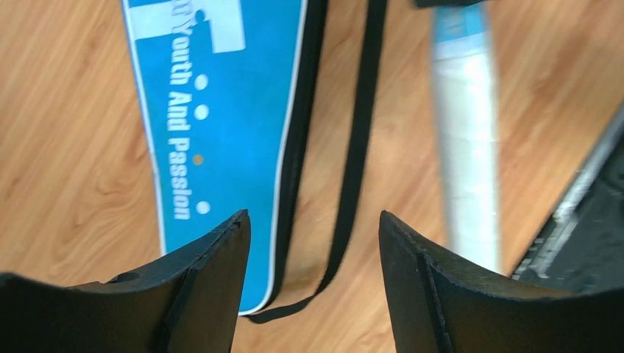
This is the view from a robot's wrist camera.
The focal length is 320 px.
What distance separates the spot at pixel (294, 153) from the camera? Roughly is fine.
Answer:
about 10 in
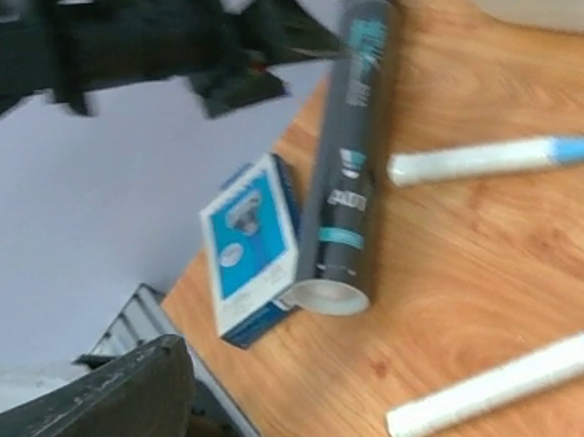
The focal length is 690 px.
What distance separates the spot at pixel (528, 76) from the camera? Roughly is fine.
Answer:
about 24 in
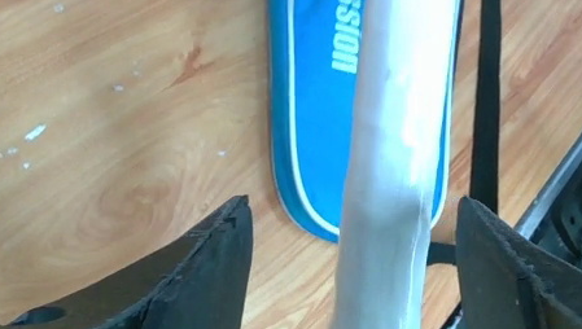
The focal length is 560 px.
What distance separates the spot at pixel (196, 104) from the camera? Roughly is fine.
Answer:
about 11 in
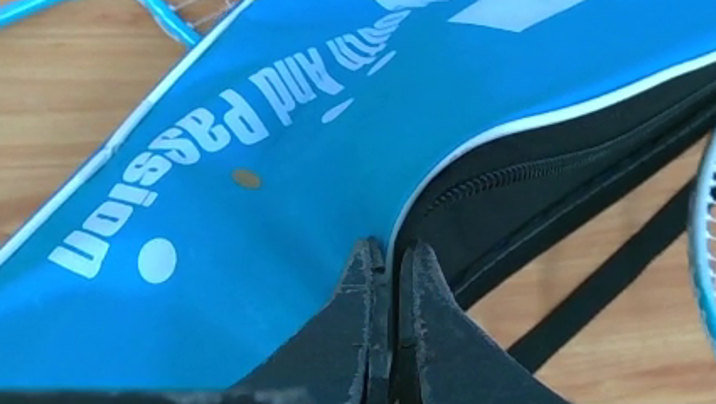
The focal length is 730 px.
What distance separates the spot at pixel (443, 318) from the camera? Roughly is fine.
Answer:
about 4 in
